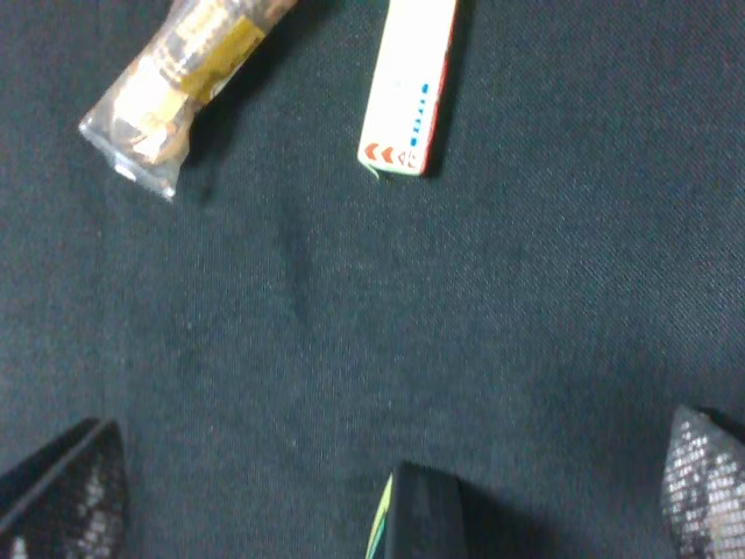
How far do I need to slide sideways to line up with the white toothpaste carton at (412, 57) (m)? right by 0.021 metres
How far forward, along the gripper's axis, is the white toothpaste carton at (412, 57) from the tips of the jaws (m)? 0.221 metres
